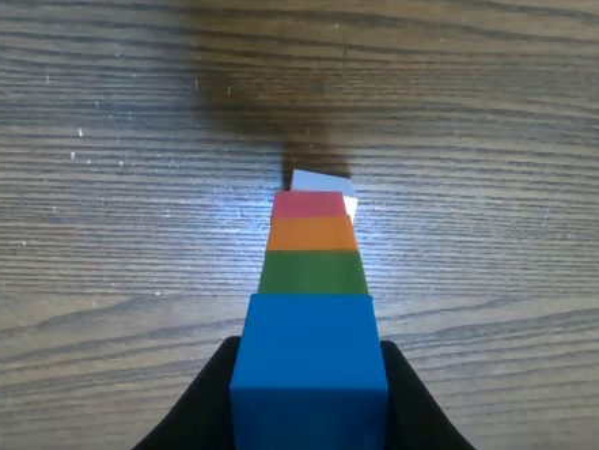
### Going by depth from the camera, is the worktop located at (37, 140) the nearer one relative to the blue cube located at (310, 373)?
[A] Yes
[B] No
B

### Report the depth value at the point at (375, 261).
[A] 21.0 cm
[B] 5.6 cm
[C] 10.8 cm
A

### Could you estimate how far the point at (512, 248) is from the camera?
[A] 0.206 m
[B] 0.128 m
A

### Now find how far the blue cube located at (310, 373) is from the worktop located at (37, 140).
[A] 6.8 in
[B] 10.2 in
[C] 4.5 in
A

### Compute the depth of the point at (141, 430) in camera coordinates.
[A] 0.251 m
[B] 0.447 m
A

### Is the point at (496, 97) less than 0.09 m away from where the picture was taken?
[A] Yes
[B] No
B

